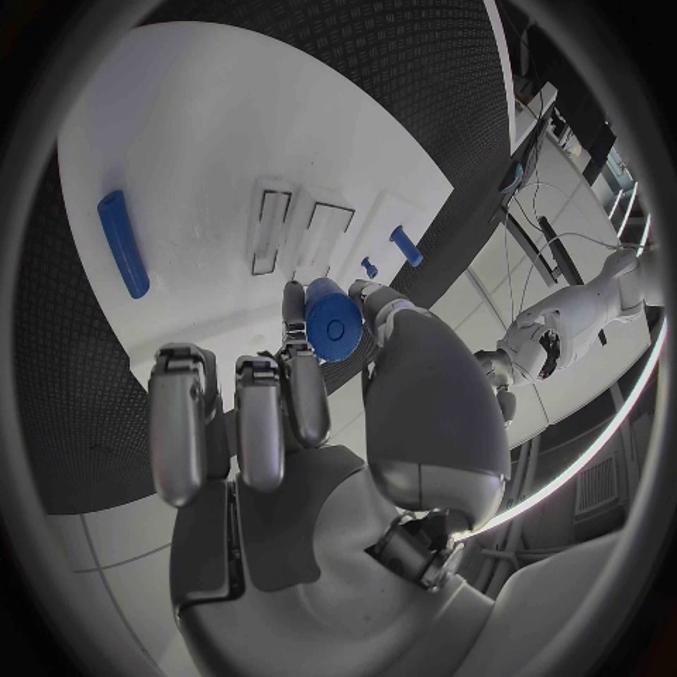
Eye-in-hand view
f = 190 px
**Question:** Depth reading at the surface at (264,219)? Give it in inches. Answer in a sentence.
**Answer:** The distance between the lens and the surface at (264,219) is 4.2 inches.

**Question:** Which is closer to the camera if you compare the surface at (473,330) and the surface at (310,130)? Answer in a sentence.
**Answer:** Comparing the surface at (473,330) with the surface at (310,130), the nearer to the camera is the surface at (310,130).

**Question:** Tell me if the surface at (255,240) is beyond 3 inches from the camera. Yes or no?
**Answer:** yes

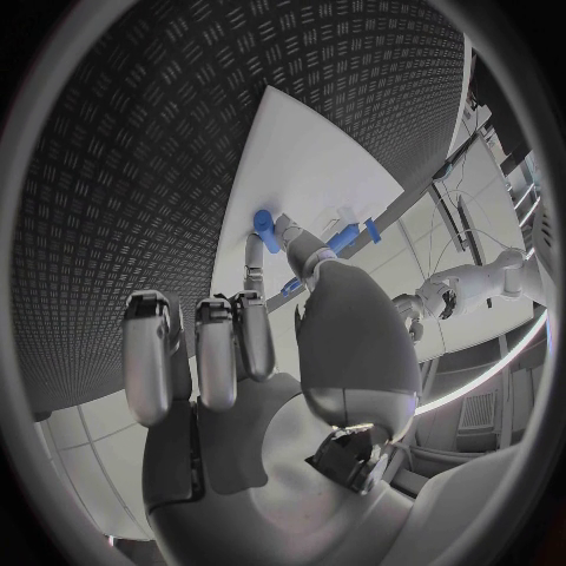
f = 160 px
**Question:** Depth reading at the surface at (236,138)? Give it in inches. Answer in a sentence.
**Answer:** The distance between the lens and the surface at (236,138) is 2.4 inches.

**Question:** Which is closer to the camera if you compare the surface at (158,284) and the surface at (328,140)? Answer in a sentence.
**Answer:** Comparing the surface at (158,284) with the surface at (328,140), the nearer to the camera is the surface at (328,140).

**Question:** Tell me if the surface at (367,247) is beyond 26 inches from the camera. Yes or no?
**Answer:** yes

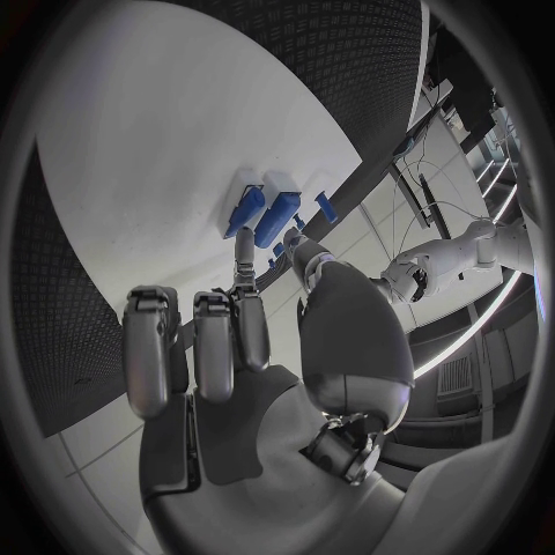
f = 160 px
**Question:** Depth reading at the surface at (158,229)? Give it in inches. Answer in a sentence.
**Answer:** The distance between the lens and the surface at (158,229) is 3.6 inches.

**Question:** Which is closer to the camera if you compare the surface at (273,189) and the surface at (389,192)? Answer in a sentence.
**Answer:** Comparing the surface at (273,189) with the surface at (389,192), the nearer to the camera is the surface at (273,189).

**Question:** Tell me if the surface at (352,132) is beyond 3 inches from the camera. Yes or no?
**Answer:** yes

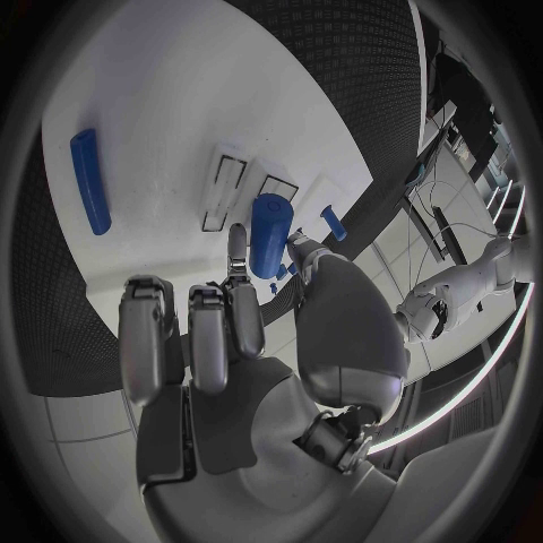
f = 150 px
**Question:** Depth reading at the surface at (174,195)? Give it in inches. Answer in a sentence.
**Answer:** The distance between the lens and the surface at (174,195) is 3.7 inches.

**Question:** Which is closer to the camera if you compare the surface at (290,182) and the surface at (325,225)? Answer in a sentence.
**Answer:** Comparing the surface at (290,182) with the surface at (325,225), the nearer to the camera is the surface at (290,182).

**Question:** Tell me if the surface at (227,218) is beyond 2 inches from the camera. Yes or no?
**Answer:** yes

